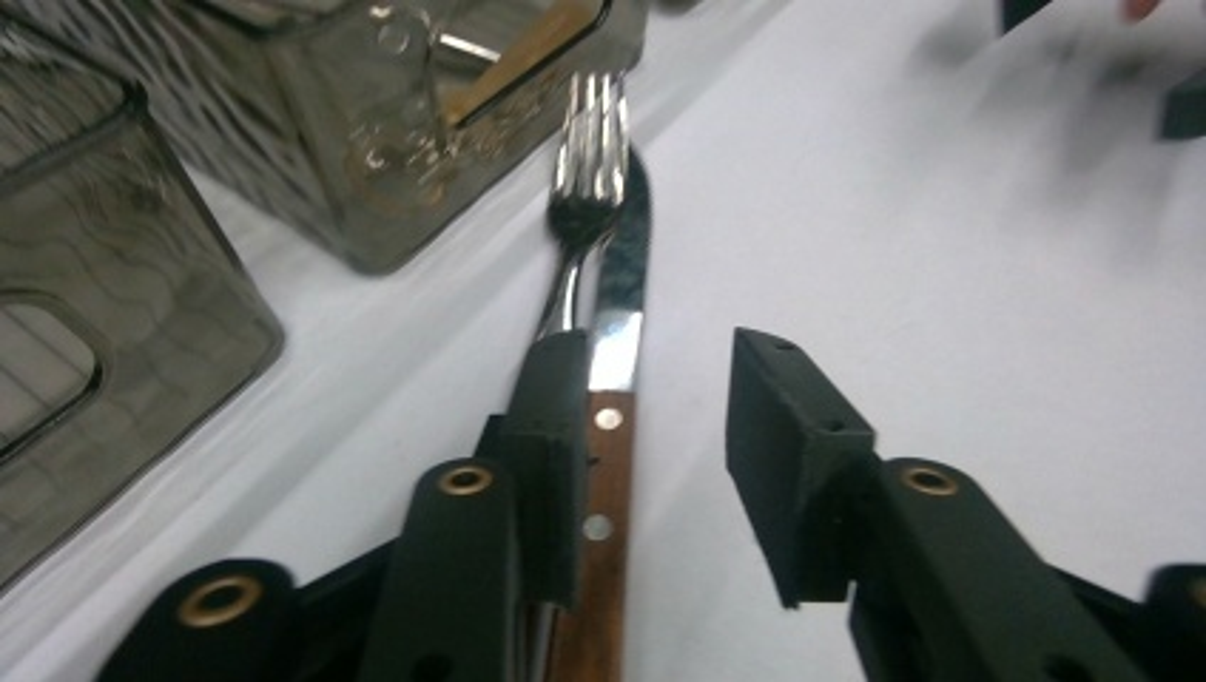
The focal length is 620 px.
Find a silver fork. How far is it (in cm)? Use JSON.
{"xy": [593, 154], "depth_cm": 21.3}
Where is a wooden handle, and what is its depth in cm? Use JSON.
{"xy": [587, 632], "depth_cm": 12.5}
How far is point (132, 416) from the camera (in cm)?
13.6
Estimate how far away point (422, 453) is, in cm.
15.7
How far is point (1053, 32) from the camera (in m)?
0.285
